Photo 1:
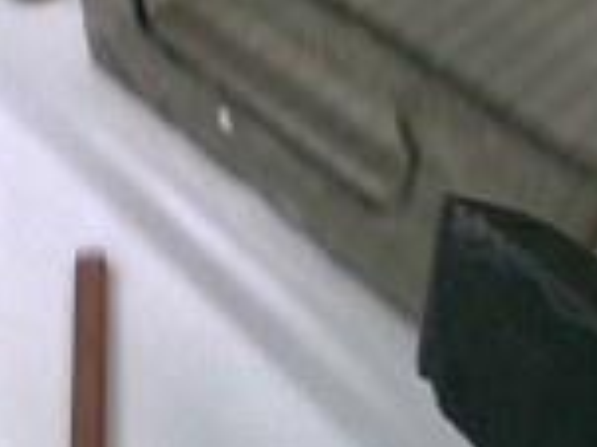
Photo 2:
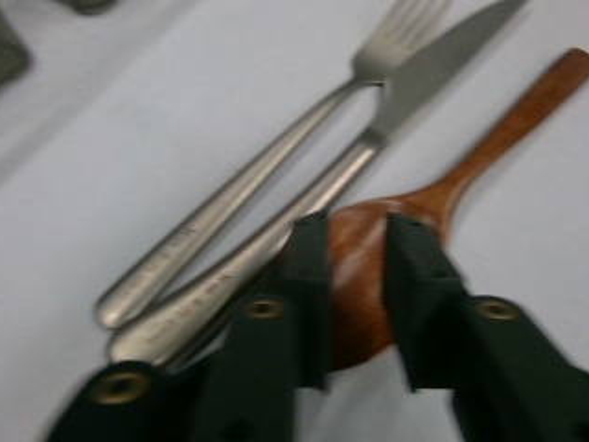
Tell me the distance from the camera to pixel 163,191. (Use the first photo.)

Approx. 0.228 m.

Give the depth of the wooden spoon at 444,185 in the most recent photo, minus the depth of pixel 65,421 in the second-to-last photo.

-0.051 m.

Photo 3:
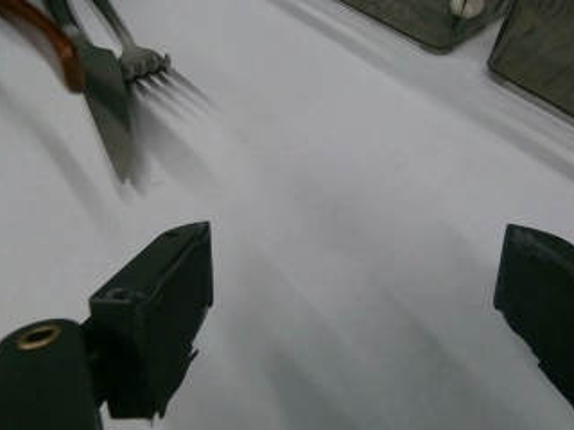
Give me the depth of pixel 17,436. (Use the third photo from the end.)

Approx. 0.187 m.

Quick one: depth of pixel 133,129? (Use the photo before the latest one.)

Approx. 0.154 m.

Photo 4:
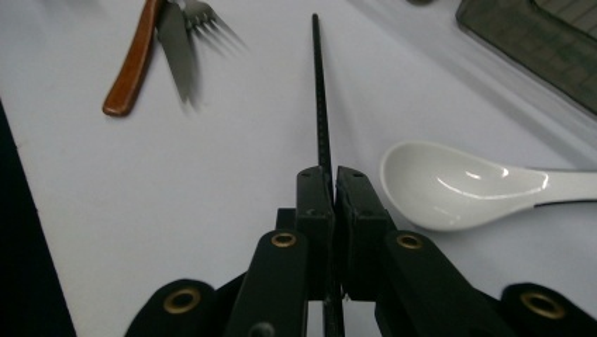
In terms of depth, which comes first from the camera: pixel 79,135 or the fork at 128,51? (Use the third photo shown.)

Pixel 79,135.

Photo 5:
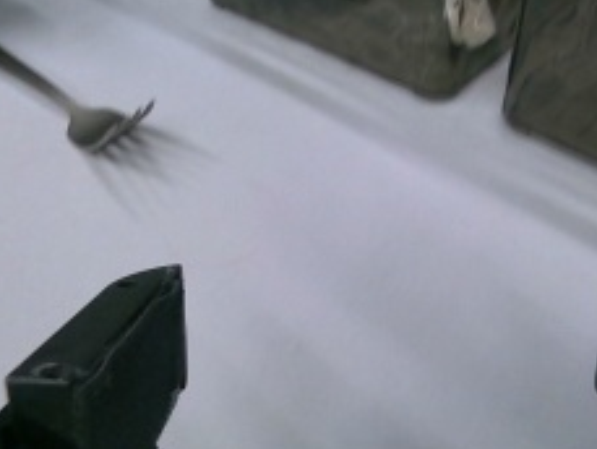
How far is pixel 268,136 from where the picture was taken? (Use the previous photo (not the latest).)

Approx. 0.171 m.

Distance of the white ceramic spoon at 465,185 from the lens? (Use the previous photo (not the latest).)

Approx. 0.147 m.

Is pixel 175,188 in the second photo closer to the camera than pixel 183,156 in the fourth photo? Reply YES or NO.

YES.

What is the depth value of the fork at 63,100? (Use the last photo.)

Approx. 0.254 m.

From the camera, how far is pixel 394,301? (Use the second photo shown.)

Approx. 0.087 m.

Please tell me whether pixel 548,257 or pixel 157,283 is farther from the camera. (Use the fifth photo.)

Pixel 548,257.

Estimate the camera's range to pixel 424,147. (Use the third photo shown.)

Approx. 0.163 m.

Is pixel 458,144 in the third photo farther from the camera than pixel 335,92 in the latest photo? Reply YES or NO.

NO.

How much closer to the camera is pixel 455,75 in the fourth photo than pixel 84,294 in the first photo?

0.027 m.

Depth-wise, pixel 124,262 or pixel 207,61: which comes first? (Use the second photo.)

Pixel 124,262.

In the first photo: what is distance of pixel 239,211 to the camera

Approx. 0.225 m.

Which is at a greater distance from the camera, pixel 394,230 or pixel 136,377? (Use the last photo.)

Pixel 394,230.

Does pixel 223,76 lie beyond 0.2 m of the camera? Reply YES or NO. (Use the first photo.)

YES.

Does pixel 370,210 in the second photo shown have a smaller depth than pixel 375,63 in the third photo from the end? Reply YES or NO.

YES.

